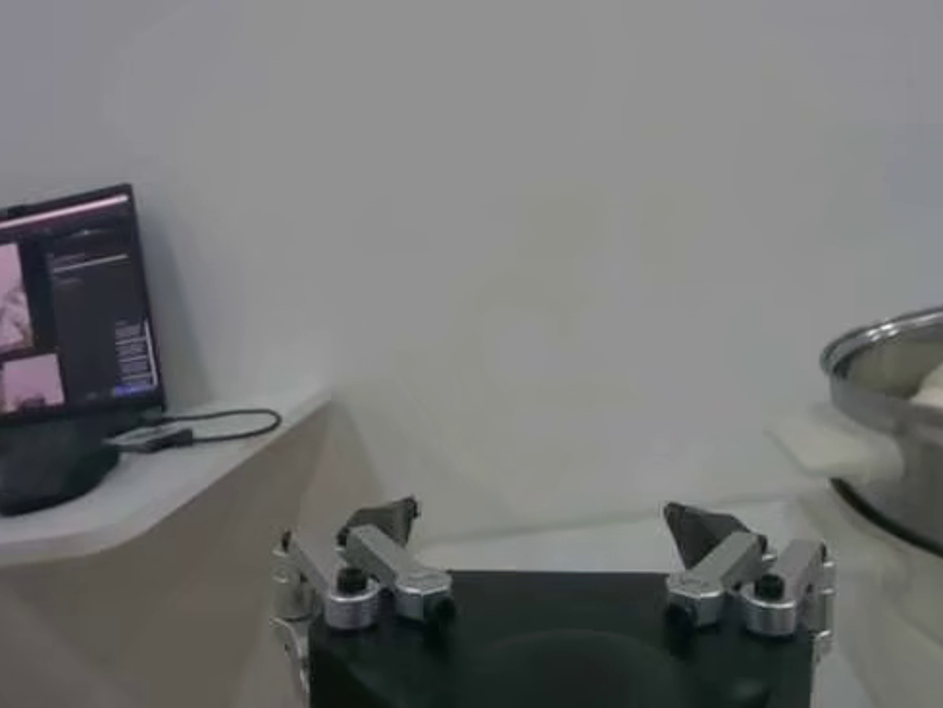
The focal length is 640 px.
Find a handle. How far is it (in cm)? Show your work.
Location: (834, 449)
Endpoints: (774, 439), (897, 444)
Apparent span = sqrt((897 - 774)^2 + (444 - 439)^2) = 123 px
True span ≈ 6.2 cm
Depth = focal length * true span / apparent span = 640 * 6.2 / 123 = 32.3 cm
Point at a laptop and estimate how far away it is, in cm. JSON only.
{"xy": [29, 372], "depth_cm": 71.6}
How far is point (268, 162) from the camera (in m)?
0.69
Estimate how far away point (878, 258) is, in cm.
63.1
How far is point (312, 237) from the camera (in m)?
0.70
